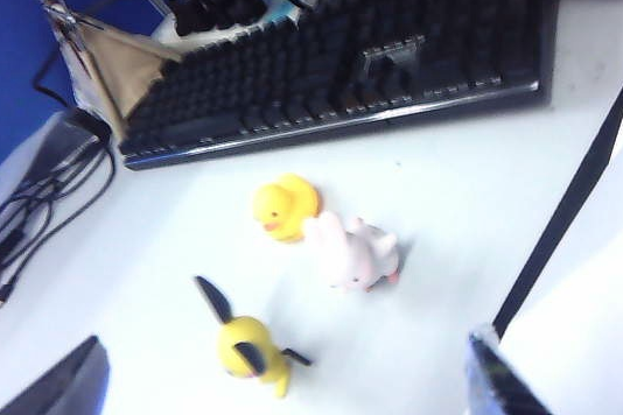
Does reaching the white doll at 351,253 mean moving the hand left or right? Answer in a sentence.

Relative to the end effector, the white doll at 351,253 falls on the right.

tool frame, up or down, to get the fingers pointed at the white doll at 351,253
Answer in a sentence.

In the gripper frame, the vertical direction toward the white doll at 351,253 is down.

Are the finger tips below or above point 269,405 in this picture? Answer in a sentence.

In the picture, the finger tips are above point 269,405.

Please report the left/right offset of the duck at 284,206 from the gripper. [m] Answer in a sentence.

The side-to-side move that centers the gripper on the duck at 284,206 is 0.029 m to the left.

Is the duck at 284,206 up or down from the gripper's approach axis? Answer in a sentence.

In the gripper frame, the vertical direction toward the duck at 284,206 is down.

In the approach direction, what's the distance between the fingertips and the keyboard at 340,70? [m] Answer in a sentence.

The axial distance from the jaws to the keyboard at 340,70 is 0.309 m.

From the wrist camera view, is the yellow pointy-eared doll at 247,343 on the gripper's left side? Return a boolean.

True

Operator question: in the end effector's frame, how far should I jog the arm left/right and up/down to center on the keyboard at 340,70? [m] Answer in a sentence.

The in-plane displacement from the gripper axis to the keyboard at 340,70 amounts to 0.007 m to the right and 0.089 m down.

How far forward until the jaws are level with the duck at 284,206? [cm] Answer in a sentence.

Moving straight along its axis, the tool tip reaches the level of the duck at 284,206 after 21.1 cm.

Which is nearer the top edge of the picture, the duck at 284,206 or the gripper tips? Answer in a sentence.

The duck at 284,206 is closer to the top edge than the gripper tips.

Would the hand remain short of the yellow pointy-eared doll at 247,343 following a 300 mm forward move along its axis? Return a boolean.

False

